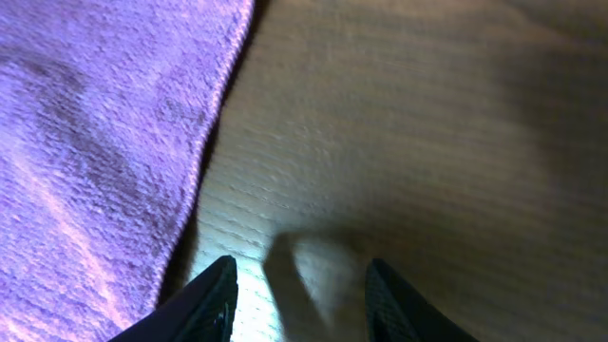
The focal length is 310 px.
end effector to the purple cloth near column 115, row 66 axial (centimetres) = 7.1
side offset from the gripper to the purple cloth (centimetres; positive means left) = +8.3
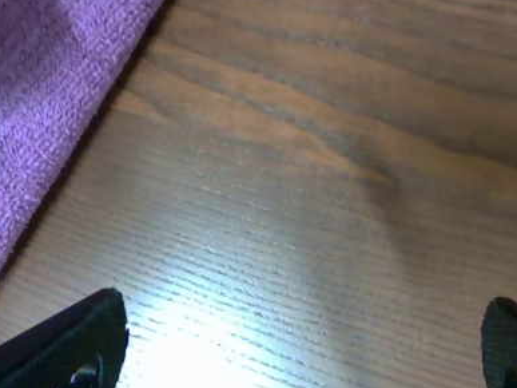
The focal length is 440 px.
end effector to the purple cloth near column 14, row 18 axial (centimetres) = 13.2
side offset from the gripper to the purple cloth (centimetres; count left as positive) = +13.1
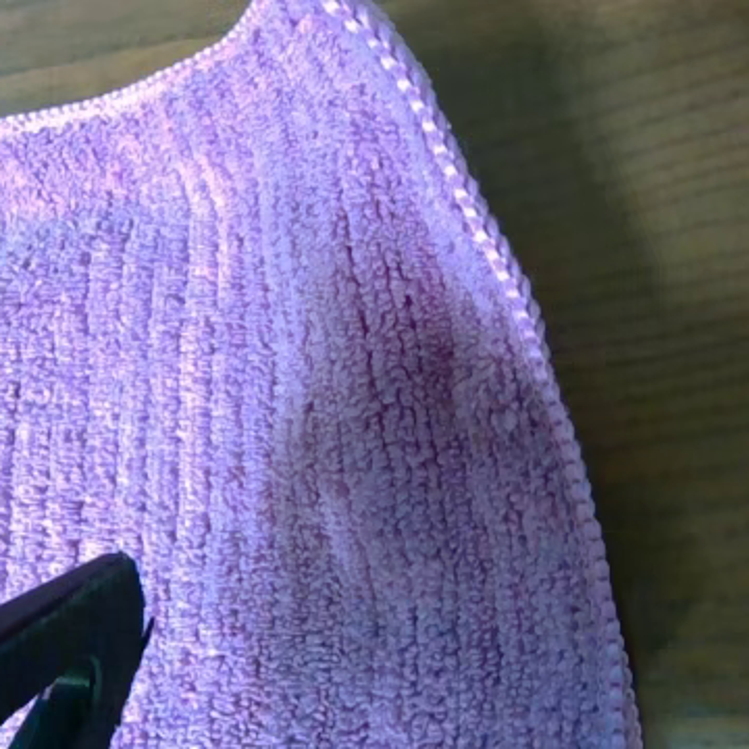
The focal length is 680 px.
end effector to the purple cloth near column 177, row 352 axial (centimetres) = 5.2
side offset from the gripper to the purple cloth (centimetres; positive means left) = +5.8
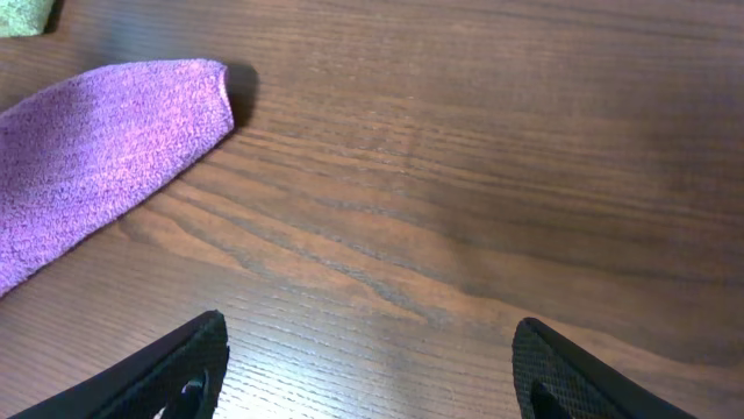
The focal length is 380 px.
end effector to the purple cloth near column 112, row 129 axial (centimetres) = 17.3
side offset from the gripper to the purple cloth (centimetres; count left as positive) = +17.1
